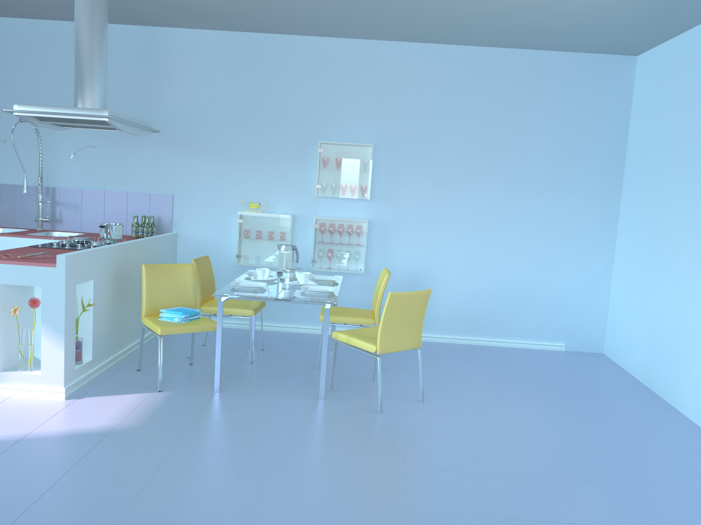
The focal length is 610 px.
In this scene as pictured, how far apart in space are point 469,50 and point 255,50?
5.81ft

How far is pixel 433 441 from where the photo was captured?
122 inches

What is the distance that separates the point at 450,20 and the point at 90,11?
7.99 feet

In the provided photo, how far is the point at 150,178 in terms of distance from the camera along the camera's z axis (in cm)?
518

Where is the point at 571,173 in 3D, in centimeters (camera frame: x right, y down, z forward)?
(186, -74, 509)

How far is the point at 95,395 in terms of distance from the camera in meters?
3.44

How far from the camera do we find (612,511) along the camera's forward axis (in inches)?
98.4

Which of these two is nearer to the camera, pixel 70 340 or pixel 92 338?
pixel 70 340

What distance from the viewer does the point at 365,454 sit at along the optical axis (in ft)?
9.48

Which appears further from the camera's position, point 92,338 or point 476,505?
point 92,338

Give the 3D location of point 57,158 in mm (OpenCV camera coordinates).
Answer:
(-2493, -889, 5171)

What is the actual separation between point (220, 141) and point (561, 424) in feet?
11.3

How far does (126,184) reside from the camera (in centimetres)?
518

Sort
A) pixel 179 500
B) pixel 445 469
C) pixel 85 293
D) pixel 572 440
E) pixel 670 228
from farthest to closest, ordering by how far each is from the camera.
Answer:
pixel 670 228
pixel 85 293
pixel 572 440
pixel 445 469
pixel 179 500

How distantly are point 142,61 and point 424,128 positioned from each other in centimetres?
241

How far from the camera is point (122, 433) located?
2957 mm

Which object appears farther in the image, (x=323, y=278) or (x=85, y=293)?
(x=323, y=278)

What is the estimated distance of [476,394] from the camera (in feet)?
12.8

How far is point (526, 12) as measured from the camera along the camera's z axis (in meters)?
4.04

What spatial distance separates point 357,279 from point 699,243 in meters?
2.59

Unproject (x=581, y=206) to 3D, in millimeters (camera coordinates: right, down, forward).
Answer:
(1946, -470, 5114)

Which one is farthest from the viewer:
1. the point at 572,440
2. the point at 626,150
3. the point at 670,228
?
the point at 626,150

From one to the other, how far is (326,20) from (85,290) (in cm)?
258
